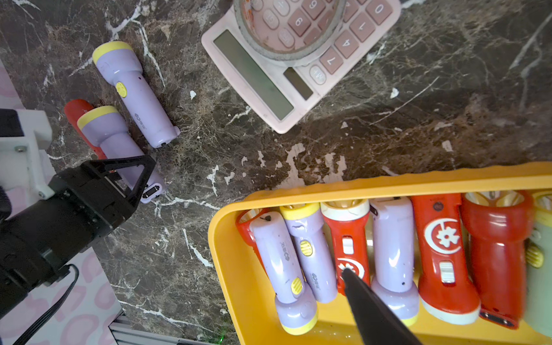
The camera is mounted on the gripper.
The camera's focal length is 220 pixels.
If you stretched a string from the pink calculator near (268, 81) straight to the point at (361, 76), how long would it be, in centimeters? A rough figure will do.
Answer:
Roughly 9 cm in a straight line.
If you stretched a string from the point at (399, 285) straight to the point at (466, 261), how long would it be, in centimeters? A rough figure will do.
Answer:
Roughly 7 cm in a straight line.
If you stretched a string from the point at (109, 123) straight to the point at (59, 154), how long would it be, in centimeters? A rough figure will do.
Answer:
Roughly 20 cm in a straight line.
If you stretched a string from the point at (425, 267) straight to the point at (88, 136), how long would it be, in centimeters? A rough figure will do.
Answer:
Roughly 42 cm in a straight line.
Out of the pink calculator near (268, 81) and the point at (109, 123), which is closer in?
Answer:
Should be the pink calculator near (268, 81).
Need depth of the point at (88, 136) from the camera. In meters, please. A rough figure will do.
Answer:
0.28 m from the camera.
